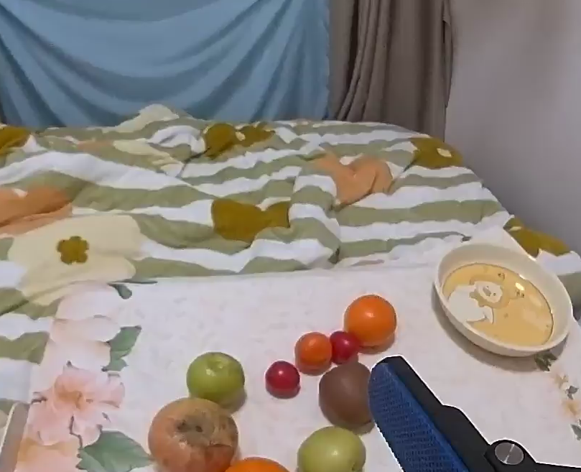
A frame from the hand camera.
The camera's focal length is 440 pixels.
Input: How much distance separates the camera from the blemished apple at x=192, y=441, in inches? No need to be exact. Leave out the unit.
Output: 12
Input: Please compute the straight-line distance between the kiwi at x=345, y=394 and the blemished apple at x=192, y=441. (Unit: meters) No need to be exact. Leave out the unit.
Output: 0.14
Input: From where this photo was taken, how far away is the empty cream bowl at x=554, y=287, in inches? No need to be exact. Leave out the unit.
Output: 21
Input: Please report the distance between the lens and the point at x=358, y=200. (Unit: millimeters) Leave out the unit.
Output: 1106
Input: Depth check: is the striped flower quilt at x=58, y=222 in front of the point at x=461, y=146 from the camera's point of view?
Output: Yes
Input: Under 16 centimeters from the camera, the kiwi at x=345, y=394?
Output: No
